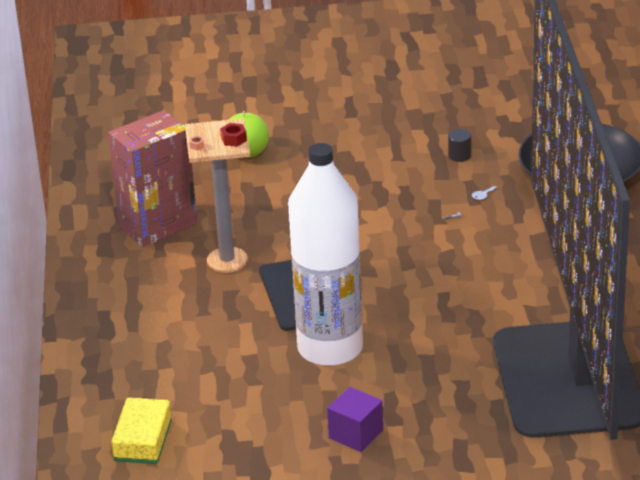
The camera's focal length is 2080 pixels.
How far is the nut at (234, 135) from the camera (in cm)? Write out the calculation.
Physical size: about 3.4 cm
Edge pixels: (221, 135), (246, 135)
Apparent size = 246 - 221 = 25 px
Distance from the camera = focal length * physical size / apparent size = 2080 * 3.4 / 25 = 282.9 cm
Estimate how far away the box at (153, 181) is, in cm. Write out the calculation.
Physical size: about 17.9 cm
Edge pixels: (146, 117), (160, 239)
Apparent size = sqrt((160 - 146)^2 + (239 - 117)^2) = 123 px
Distance from the camera = focal length * physical size / apparent size = 2080 * 17.9 / 123 = 302.7 cm
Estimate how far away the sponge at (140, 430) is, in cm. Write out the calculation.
Physical size: about 6.5 cm
Edge pixels: (116, 429), (167, 432)
Apparent size = sqrt((167 - 116)^2 + (432 - 429)^2) = 51 px
Distance from the camera = focal length * physical size / apparent size = 2080 * 6.5 / 51 = 265.1 cm
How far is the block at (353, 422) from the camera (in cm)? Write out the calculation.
Physical size: about 6.9 cm
Edge pixels: (345, 444), (366, 393)
Apparent size = sqrt((366 - 345)^2 + (444 - 393)^2) = 55 px
Distance from the camera = focal length * physical size / apparent size = 2080 * 6.9 / 55 = 260.9 cm
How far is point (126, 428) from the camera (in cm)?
260.4
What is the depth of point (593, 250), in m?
2.406
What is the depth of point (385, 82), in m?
3.326
